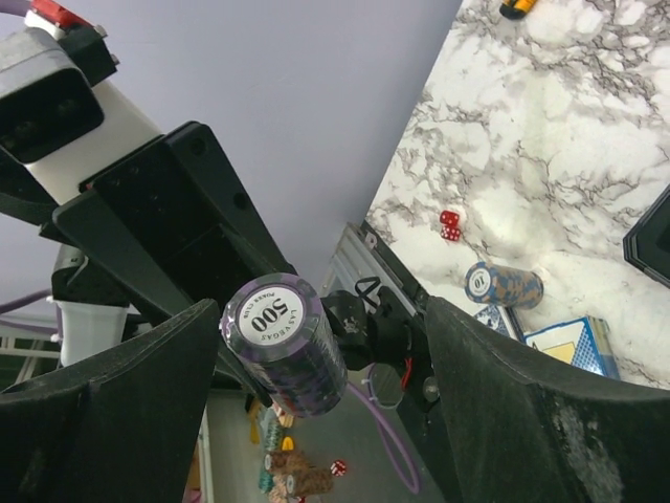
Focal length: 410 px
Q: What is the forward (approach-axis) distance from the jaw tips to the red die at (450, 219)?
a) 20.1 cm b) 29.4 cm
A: b
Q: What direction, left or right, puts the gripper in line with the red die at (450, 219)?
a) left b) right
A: b
